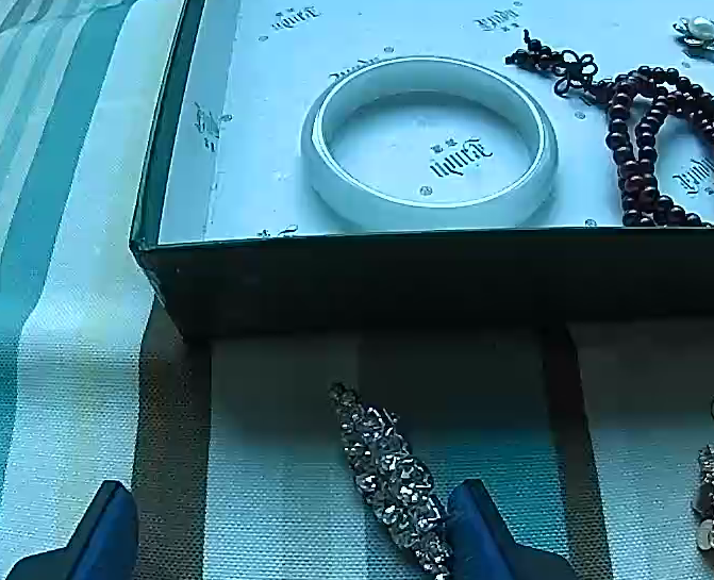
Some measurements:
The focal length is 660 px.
estimated depth of pixel (670, 193) - 170 millimetres
farther of pixel (117, 133) and pixel (566, 447) - Pixel (117, 133)
pixel (131, 437) camera distance - 137 millimetres
viewer distance to pixel (279, 189) - 175 millimetres
distance from pixel (566, 447) to pixel (209, 510) - 77 millimetres
range to pixel (209, 510) - 127 millimetres
